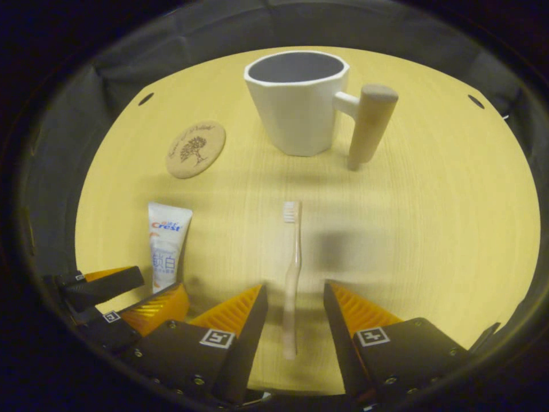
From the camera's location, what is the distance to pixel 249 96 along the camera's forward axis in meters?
0.23

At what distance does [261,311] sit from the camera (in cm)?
12.1

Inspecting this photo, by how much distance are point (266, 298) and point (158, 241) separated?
126 mm

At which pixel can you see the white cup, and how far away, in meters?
[298, 103], 0.107 meters

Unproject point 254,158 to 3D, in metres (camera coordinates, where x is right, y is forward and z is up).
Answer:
(-0.024, 0.201, 0.060)

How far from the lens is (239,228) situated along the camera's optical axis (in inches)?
7.21

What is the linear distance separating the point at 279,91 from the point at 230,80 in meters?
0.26

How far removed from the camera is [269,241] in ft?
0.57

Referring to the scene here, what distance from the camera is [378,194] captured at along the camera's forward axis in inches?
6.43

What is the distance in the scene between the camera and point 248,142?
20.9 centimetres

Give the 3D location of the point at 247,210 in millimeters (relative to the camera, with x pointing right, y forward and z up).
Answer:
(-28, 187, -6)

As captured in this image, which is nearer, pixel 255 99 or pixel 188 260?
pixel 255 99

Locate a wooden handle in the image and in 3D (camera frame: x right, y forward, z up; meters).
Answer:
[369,126], at (0.064, 0.103, 0.064)

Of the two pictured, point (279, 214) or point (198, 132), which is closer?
point (279, 214)

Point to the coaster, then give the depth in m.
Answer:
(195,150), 0.219 m

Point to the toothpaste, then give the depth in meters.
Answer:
(166, 243), 0.166 meters

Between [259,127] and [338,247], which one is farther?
[259,127]

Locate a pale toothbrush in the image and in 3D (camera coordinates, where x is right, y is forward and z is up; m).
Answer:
(291, 269), at (0.015, 0.162, -0.067)

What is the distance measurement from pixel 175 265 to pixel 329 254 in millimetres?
160

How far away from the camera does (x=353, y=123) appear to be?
0.621 feet

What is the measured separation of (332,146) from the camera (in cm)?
18.7

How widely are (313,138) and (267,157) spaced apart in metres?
0.06
